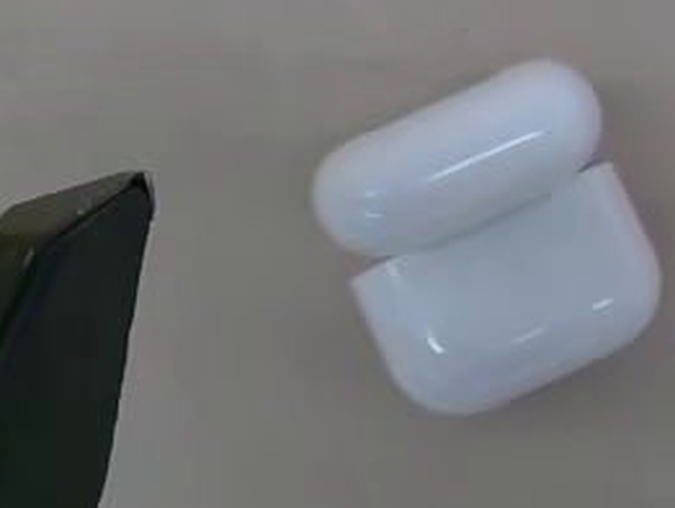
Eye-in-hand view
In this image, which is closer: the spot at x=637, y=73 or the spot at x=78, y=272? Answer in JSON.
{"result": "spot at x=78, y=272"}
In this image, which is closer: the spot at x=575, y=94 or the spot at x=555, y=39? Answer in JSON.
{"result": "spot at x=575, y=94"}
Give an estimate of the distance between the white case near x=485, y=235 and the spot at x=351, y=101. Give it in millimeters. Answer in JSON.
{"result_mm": 41}
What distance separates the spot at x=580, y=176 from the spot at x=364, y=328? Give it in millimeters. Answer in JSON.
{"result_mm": 48}
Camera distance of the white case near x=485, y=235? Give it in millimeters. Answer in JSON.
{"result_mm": 170}
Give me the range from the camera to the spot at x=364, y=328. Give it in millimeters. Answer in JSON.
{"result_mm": 188}
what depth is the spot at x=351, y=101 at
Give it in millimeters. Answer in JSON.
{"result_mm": 193}
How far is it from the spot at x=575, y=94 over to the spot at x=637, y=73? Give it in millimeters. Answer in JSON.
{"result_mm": 35}
